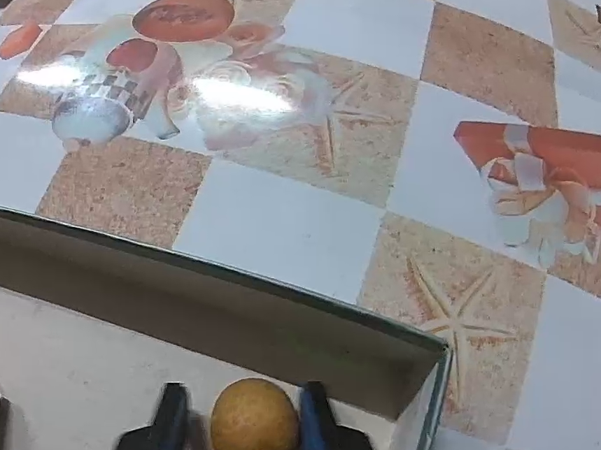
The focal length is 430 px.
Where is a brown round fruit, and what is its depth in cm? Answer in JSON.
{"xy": [253, 424], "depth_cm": 10.6}
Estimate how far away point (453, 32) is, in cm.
15.8
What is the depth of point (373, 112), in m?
0.15
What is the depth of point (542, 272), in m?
0.13
